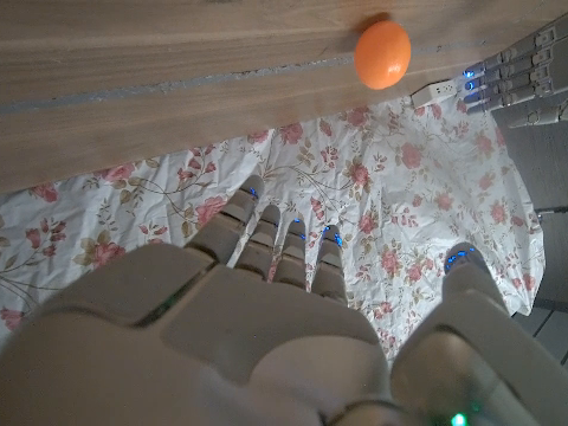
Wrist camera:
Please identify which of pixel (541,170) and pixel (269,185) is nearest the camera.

Pixel (269,185) is nearer.

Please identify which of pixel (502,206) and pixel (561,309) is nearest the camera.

Pixel (502,206) is nearer.

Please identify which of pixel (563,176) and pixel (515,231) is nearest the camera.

Pixel (515,231) is nearer.

